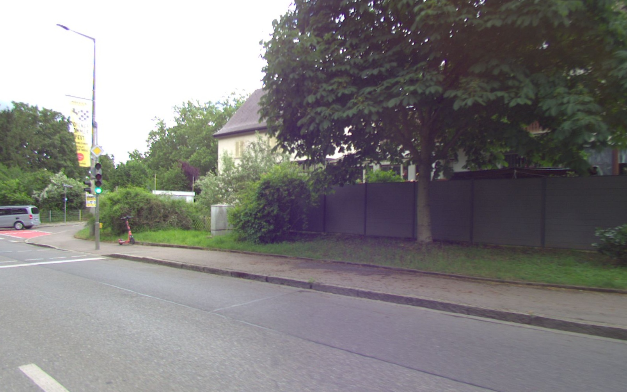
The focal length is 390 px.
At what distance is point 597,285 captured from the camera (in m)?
7.08

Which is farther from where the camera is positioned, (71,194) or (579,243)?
(71,194)

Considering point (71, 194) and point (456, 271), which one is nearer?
point (456, 271)

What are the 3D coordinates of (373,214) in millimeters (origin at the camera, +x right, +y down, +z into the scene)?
(2115, 635, 14002)

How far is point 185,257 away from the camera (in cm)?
1173

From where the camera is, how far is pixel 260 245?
530 inches

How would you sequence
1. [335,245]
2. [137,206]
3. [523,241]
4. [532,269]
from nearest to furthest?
[532,269] → [523,241] → [335,245] → [137,206]

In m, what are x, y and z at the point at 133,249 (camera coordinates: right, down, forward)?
(-7.50, 2.15, 15.79)

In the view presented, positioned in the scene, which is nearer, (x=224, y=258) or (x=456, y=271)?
(x=456, y=271)

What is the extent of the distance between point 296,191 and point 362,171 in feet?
8.76

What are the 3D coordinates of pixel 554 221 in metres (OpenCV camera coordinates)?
(6.35, 0.66, 10.68)

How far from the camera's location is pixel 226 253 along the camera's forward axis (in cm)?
1253

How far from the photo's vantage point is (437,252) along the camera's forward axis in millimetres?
10418

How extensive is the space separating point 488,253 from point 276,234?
6.79 meters

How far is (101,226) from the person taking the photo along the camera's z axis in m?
21.0

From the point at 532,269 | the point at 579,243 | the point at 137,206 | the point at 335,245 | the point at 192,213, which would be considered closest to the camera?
the point at 532,269

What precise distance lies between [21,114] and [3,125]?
5079 mm

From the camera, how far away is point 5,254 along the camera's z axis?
14138 mm

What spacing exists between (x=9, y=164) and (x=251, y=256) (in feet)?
153

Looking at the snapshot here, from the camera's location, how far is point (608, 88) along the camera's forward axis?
8806 millimetres

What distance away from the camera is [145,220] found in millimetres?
19350

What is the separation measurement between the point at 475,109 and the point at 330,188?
4728 millimetres

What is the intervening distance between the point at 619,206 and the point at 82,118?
23.4 m
